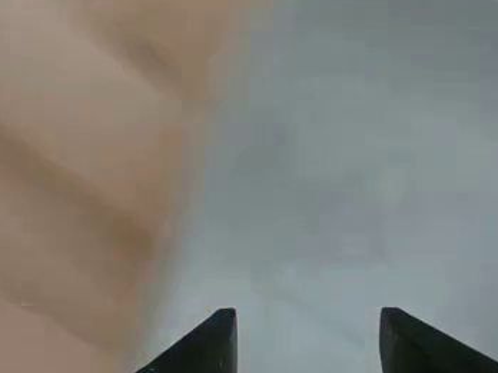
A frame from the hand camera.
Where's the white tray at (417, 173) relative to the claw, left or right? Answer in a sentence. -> Relative to my fingers, the white tray at (417, 173) is on my right.
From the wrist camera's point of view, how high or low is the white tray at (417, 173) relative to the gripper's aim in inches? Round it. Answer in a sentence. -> The up/down move of the end effector in its own frame that lines it up with the white tray at (417, 173) is 1 in up.
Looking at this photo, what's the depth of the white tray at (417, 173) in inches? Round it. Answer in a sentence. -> From where the picture was taken, the white tray at (417, 173) is about 6 in away.
